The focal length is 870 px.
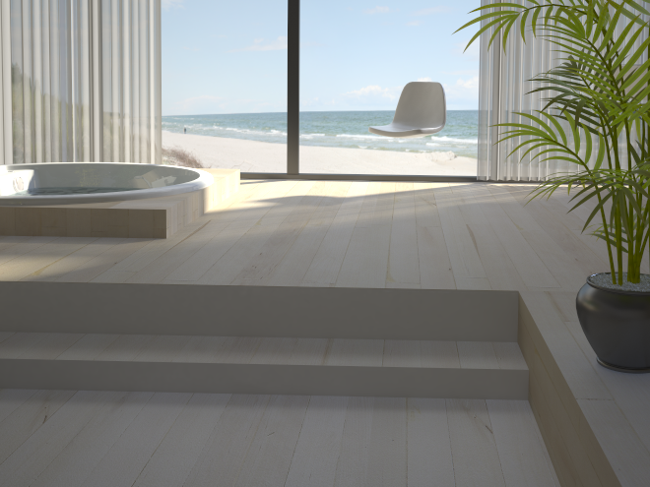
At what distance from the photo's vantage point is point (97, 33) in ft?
18.9

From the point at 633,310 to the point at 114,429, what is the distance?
4.61 ft

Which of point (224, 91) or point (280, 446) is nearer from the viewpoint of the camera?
point (280, 446)

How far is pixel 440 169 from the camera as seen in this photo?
52.4 feet

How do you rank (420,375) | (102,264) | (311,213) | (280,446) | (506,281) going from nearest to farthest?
(280,446) < (420,375) < (506,281) < (102,264) < (311,213)

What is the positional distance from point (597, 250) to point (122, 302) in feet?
6.13

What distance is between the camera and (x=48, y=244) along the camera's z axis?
3.65m

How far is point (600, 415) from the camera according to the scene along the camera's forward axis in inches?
71.9

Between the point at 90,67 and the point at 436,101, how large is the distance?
2.32 m

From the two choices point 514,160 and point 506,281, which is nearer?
point 506,281

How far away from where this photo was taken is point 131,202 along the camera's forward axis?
3.96 m

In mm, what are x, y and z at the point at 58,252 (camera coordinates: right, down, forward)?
(-1032, 29, 3491)

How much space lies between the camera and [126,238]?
3777mm

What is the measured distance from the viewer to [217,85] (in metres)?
15.6

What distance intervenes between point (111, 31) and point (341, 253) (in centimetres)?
300

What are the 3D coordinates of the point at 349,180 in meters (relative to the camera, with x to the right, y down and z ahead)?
(0.16, -0.42, 5.85)

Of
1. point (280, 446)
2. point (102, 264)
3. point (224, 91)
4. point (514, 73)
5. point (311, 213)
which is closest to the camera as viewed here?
point (280, 446)

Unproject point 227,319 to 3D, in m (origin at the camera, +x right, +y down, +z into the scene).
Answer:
(-0.32, 0.25, 2.97)

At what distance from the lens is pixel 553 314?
2.59 metres

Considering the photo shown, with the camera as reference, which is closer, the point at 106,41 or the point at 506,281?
the point at 506,281

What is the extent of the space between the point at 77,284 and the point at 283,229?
120cm

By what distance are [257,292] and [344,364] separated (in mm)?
427

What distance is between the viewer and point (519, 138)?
5.58m
